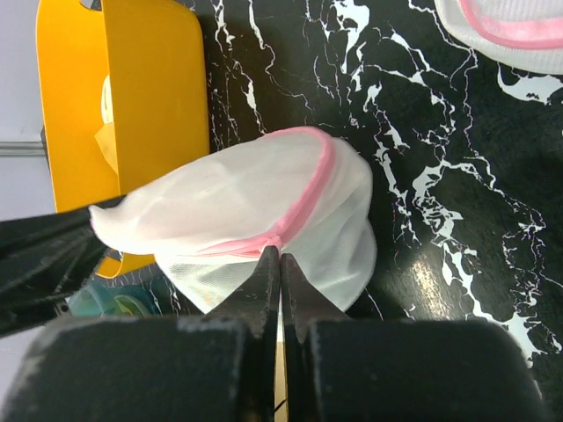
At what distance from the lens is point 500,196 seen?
0.216m

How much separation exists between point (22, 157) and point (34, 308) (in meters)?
0.848

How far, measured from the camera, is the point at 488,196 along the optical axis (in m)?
0.221

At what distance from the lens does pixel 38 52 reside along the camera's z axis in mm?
420

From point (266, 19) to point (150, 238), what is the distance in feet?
0.822

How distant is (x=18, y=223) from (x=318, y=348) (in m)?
0.239

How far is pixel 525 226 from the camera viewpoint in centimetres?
20.9

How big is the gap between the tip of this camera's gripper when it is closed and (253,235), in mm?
20

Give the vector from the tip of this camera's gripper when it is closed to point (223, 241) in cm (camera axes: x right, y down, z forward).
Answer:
(-2.7, -0.7, 1.4)

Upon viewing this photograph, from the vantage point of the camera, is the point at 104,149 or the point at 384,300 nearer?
the point at 384,300

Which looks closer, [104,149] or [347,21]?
[347,21]

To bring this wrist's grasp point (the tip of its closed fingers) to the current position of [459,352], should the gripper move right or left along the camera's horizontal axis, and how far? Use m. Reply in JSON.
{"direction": "right", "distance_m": 0.018}

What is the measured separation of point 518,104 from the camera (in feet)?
0.667

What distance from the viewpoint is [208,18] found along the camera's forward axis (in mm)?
381

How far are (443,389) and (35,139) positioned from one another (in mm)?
1103

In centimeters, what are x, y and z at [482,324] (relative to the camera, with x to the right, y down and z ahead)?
(2.0, 1.1, 3.4)

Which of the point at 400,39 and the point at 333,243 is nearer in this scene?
the point at 333,243

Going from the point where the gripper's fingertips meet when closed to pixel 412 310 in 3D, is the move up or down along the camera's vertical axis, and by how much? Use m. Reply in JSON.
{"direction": "down", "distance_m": 0.055}

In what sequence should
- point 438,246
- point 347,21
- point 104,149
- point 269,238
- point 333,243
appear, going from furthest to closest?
point 104,149, point 347,21, point 438,246, point 333,243, point 269,238

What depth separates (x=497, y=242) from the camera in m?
0.220

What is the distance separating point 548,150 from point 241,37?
288 mm

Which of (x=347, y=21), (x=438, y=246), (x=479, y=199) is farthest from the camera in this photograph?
(x=347, y=21)

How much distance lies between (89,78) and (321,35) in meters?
0.337

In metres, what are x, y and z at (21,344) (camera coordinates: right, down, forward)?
(-0.585, 0.287, 0.756)

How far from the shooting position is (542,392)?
21.5 centimetres

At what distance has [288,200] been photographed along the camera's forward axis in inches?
6.75

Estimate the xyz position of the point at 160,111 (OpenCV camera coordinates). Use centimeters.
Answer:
(-12.3, -10.2, 33.9)
